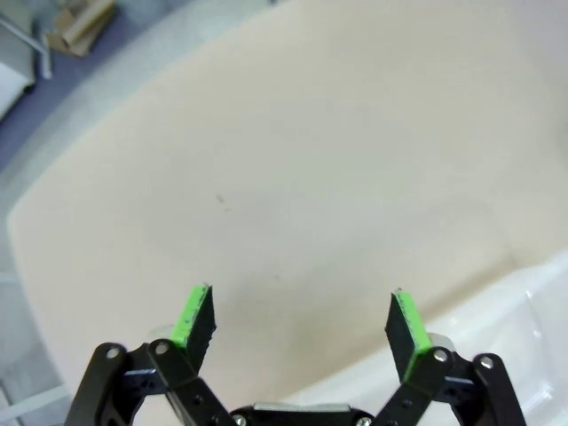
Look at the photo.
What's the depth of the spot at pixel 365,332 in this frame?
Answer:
26.9 cm
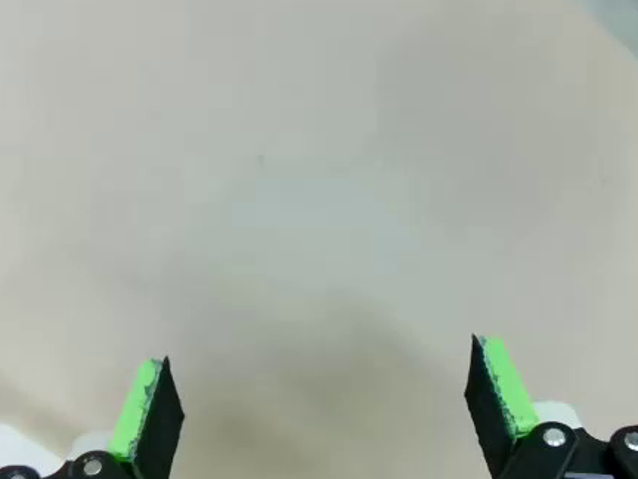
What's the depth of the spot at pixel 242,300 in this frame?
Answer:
24.3 cm
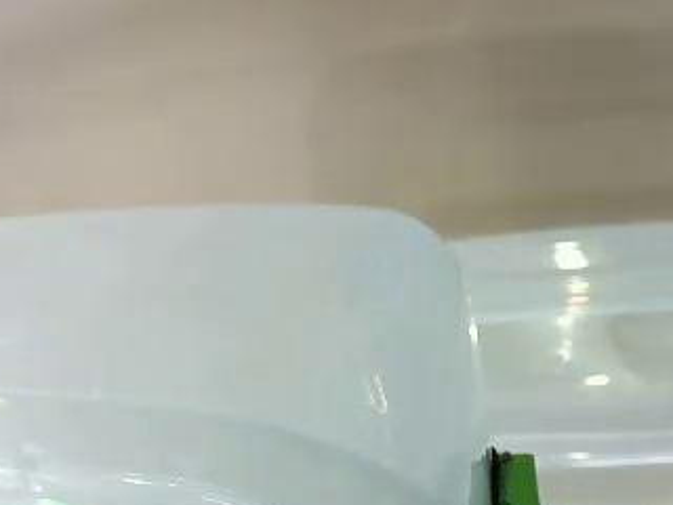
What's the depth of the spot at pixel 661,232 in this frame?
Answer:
34.1 cm
